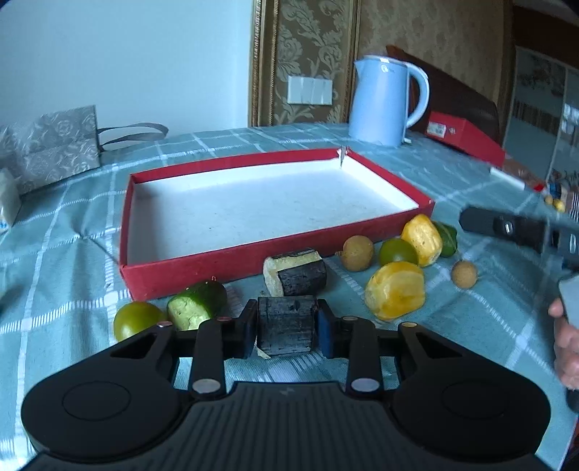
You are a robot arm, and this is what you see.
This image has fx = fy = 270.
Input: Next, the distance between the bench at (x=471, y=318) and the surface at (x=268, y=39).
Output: ~30.8 in
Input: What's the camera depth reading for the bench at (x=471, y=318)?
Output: ~6.9 in
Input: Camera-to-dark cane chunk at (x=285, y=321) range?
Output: ~5.2 in
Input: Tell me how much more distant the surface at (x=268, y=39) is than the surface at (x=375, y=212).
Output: ~11.6 in
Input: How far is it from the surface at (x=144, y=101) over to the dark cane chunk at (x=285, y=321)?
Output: ~28.3 in
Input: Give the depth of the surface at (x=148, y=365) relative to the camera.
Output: ~2.5 in
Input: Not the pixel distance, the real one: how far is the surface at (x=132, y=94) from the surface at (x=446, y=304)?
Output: ~30.9 in
